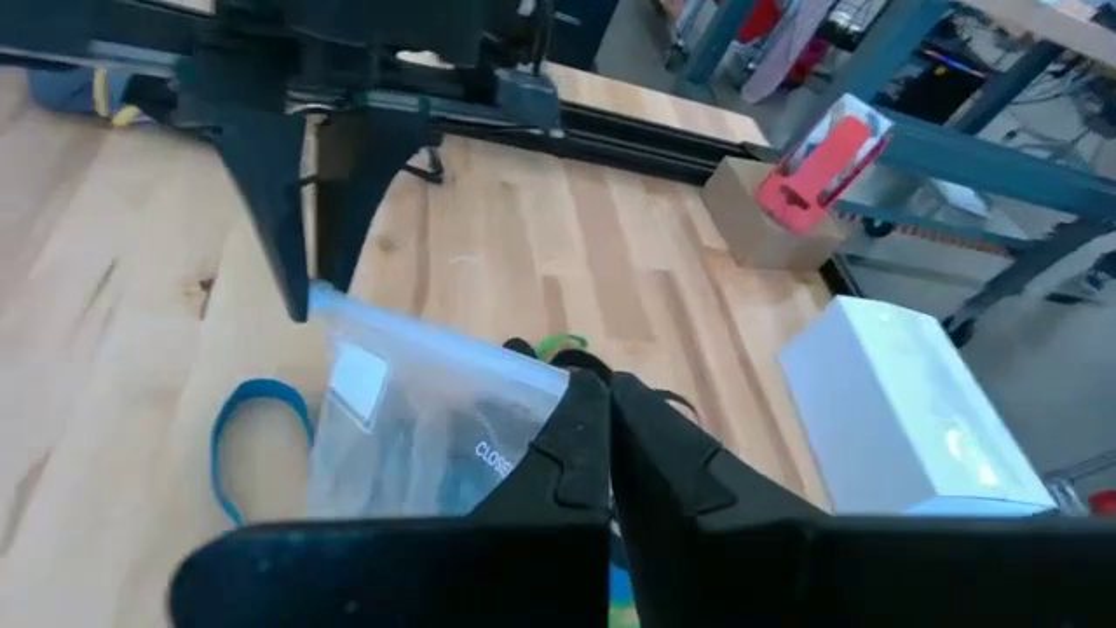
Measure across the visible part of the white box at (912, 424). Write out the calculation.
True size ≈ 13.1 cm
Edges: (825, 481), (978, 382)
Size in pixels = sqrt((978 - 825)^2 + (481 - 382)^2) = 182 px
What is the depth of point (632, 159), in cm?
57.4
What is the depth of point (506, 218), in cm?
47.0
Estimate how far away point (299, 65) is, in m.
0.17
